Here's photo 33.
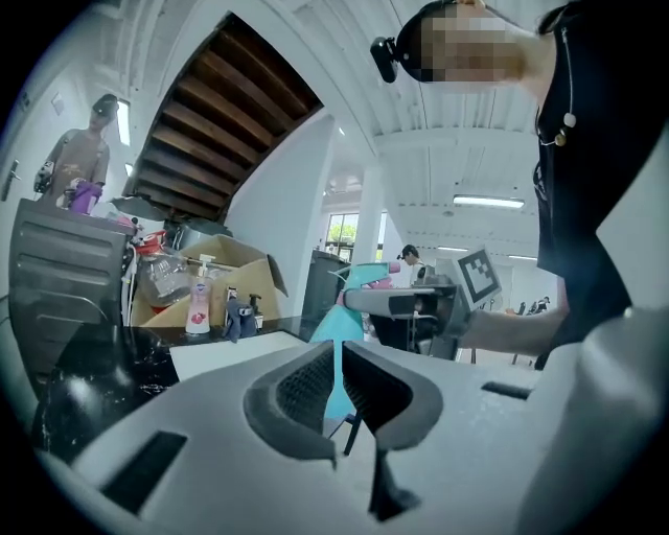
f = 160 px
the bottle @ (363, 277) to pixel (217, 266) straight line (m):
0.762
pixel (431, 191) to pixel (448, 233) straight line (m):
1.884
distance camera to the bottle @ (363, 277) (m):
0.196
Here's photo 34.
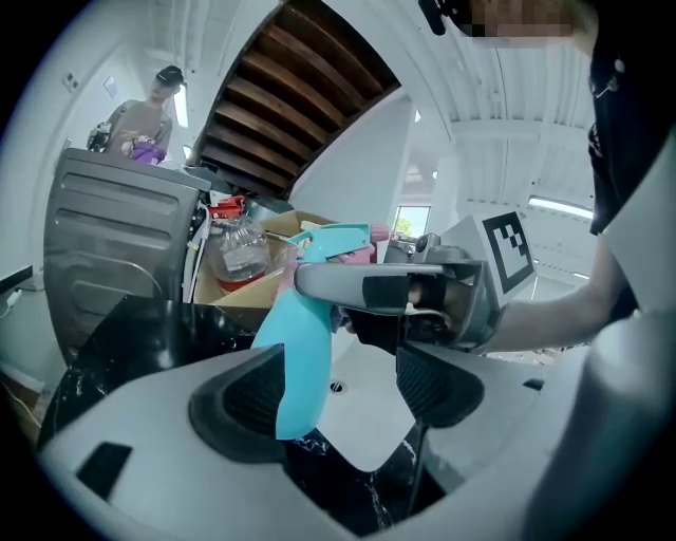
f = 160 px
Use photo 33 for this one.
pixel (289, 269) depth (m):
1.180
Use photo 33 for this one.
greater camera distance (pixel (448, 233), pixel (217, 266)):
pixel (448, 233)
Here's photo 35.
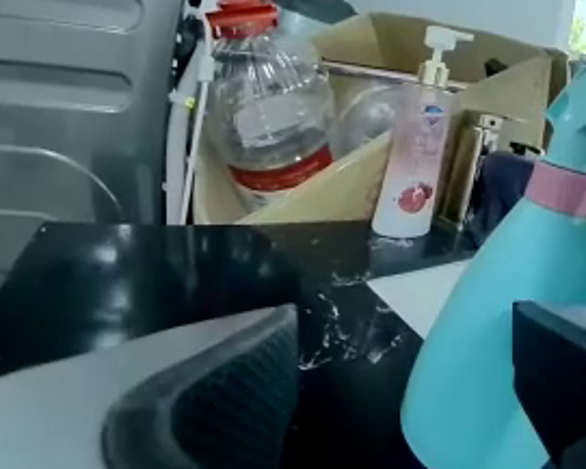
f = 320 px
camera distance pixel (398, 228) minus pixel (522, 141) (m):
-0.060
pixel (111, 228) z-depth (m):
0.318
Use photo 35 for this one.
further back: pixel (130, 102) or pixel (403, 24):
pixel (403, 24)
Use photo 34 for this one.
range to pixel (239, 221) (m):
0.482
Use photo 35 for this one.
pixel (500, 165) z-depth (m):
0.333
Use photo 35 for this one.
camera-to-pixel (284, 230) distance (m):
0.368
